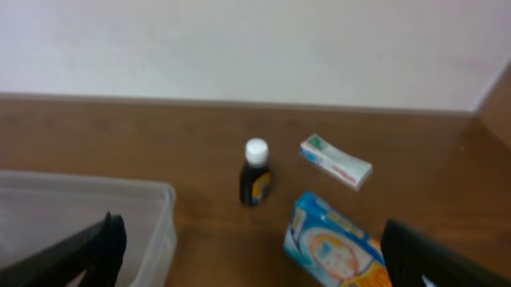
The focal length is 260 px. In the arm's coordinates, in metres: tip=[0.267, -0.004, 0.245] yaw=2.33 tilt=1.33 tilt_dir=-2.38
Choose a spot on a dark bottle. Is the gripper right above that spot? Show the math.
Dark bottle: pixel (256, 174)
Spot straight below the gripper: below the picture
Error right in the picture ≈ 0.002 m
Error up in the picture ≈ 0.205 m
Picture right, in the arm's axes = (cos(yaw), sin(yaw)) = (cos(2.33), sin(2.33)) = (-0.688, 0.725)
Picture up, in the arm's axes = (-sin(yaw), cos(yaw)) = (-0.725, -0.688)
Move = error right · picture right + error up · picture up = 0.002 · (-0.688, 0.725) + 0.205 · (-0.725, -0.688) = (-0.150, -0.140) m
Goal = tip + move = (0.267, -0.004) + (-0.150, -0.140) = (0.117, -0.144) m
Length of the move = √((-0.150)² + (-0.140)²) = 0.205 m
Lined up (within 0.02 m)? 0.205 ≥ 0.02, so no
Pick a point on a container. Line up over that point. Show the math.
Container: pixel (53, 204)
Spot straight below the gripper: below the picture
Error right in the picture ≈ -0.268 m
Error up in the picture ≈ 0.161 m
Picture right, in the arm's axes = (cos(yaw), sin(yaw)) = (cos(2.33), sin(2.33)) = (-0.688, 0.725)
Picture up, in the arm's axes = (-sin(yaw), cos(yaw)) = (-0.725, -0.688)
Move = error right · picture right + error up · picture up = -0.268 · (-0.688, 0.725) + 0.161 · (-0.725, -0.688) = (0.068, -0.305) m
Goal = tip + move = (0.267, -0.004) + (0.068, -0.305) = (0.335, -0.309) m
Length of the move = √(0.068² + (-0.305)²) = 0.312 m
Lined up to begin with (within 0.02 m)? 0.312 ≥ 0.02, so no
